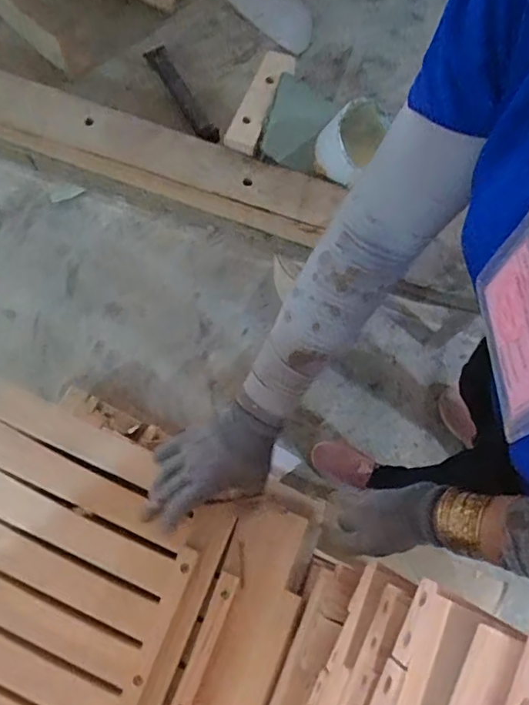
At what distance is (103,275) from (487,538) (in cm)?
119.6

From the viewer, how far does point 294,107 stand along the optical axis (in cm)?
58.4

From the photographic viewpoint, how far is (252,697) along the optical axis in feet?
1.660

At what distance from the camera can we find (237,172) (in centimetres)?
53.9

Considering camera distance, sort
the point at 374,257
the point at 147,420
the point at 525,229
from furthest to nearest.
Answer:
the point at 147,420 > the point at 374,257 > the point at 525,229

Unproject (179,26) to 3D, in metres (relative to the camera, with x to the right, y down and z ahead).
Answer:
(-0.104, -0.395, 0.655)

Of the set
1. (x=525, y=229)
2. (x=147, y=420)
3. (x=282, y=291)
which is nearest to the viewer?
(x=525, y=229)

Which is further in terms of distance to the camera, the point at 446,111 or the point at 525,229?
the point at 446,111

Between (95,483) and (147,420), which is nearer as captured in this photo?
(95,483)

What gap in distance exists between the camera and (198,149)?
0.533 m

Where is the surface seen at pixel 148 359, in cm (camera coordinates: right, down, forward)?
(-28.9, 1.9, 131.9)

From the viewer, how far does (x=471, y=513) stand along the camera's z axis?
43.3 cm

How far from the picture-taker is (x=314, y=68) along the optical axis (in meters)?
0.646

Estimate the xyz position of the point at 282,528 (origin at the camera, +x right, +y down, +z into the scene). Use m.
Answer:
(0.019, 0.187, 0.556)

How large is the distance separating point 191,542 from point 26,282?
106.6 cm

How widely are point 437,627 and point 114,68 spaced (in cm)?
64.6

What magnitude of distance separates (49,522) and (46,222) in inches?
43.00

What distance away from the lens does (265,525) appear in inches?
22.02

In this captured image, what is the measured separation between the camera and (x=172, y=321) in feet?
4.514

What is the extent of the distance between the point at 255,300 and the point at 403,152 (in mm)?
1008

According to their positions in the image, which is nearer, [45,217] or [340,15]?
[340,15]

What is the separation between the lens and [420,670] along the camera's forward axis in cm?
26.7

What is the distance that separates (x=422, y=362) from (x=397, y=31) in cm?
83.3
